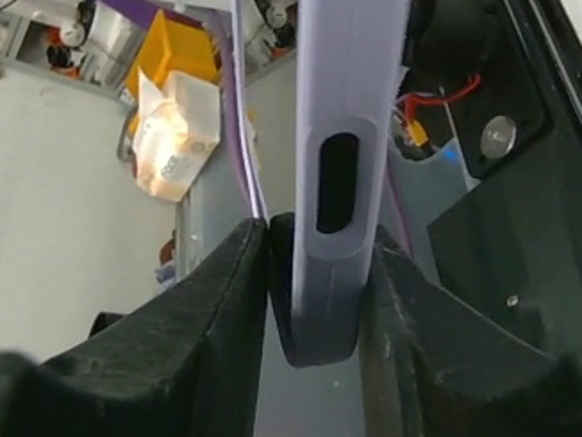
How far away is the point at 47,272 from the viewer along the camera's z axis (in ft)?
8.369

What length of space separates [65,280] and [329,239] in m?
2.600

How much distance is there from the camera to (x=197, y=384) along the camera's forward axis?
73mm

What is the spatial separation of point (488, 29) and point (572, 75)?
7.2cm

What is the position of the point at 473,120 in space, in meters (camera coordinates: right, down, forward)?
(0.126, -0.067, 0.473)

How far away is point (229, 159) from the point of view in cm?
85.1

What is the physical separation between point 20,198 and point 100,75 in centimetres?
133.7

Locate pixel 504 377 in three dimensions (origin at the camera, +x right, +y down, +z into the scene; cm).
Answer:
(2.1, 1.6, 7.1)

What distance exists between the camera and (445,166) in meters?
0.501

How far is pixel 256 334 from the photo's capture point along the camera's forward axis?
0.432 feet

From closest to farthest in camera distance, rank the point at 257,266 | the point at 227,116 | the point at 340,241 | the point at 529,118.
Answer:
the point at 340,241 < the point at 257,266 < the point at 529,118 < the point at 227,116

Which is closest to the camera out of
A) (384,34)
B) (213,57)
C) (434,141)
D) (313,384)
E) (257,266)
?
(384,34)

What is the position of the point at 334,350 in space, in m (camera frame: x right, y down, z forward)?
(0.008, 0.024, 0.130)

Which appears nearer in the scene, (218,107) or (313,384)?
(313,384)

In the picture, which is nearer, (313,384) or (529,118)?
(529,118)

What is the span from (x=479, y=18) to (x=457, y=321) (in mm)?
411

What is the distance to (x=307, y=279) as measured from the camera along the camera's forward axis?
115 mm

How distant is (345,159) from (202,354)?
0.033 m

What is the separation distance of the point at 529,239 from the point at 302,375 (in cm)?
26.2

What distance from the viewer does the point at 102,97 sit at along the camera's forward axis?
306.8 cm

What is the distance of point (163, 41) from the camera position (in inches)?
37.09

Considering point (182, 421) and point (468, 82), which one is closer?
point (182, 421)

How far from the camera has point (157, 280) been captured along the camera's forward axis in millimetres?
2755
